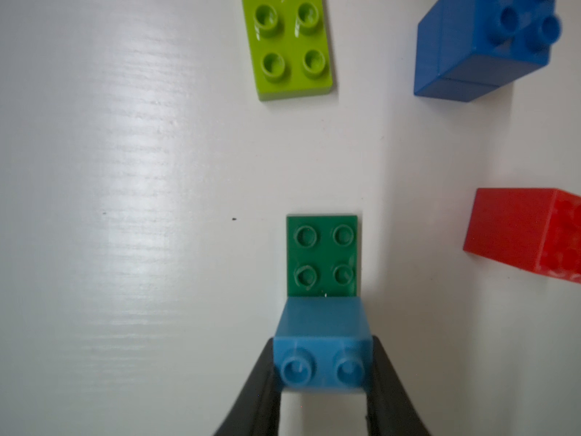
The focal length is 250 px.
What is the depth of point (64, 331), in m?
0.10
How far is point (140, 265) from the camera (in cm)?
10.2
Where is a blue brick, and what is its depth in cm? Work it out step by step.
Position in the image: (322, 339)
Edges: (273, 343), (372, 343)
Size in the image = 372 - 273 = 99 px
True size ≈ 3.0 cm
Depth = focal length · true size / size in the image = 250 · 3.0 / 99 = 7.6 cm
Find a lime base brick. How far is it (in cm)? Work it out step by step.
Position in the image: (286, 24)
Edges: (250, 51), (327, 41)
Size in the image = √((327 - 250)² + (51 - 41)²) = 78 px
True size ≈ 3.1 cm
Depth = focal length · true size / size in the image = 250 · 3.1 / 78 = 9.9 cm
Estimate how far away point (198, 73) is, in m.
0.10
